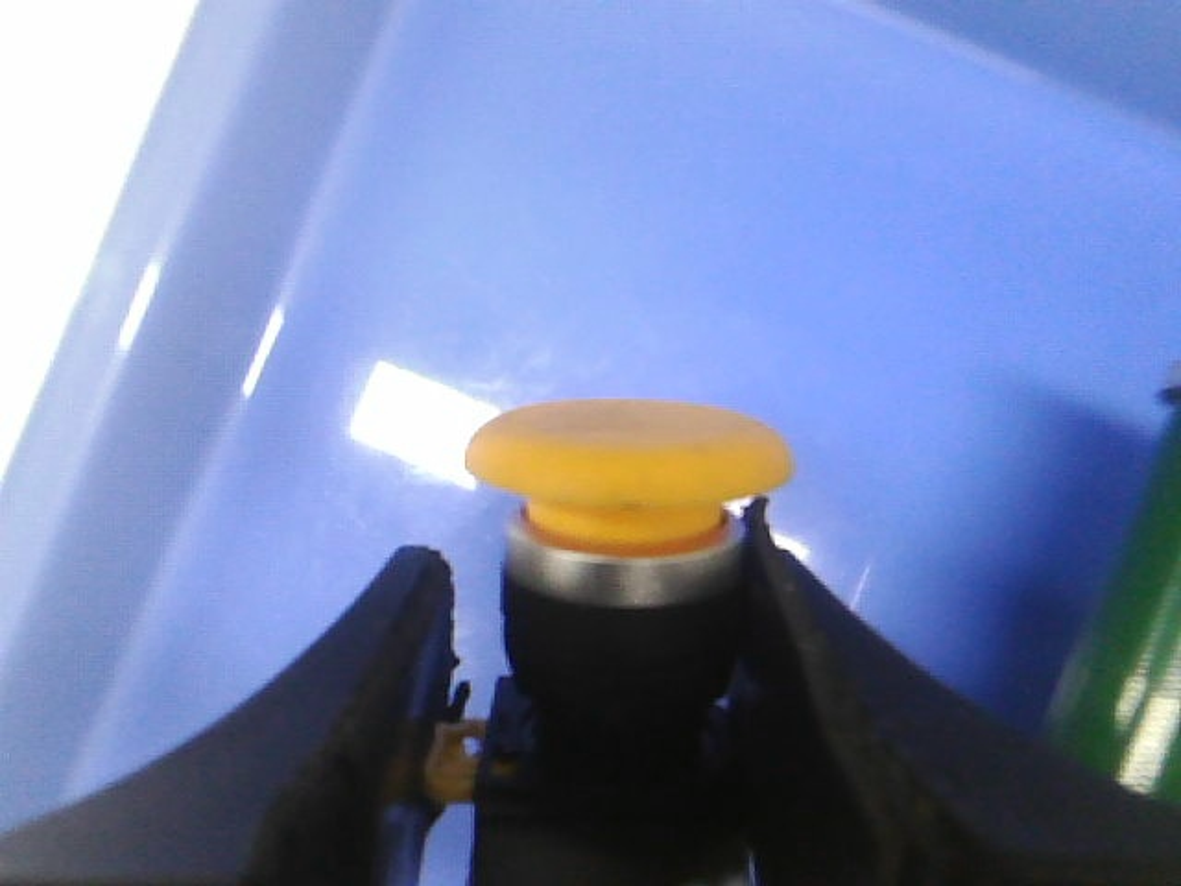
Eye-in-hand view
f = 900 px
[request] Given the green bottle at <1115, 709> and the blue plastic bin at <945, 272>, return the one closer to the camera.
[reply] green bottle
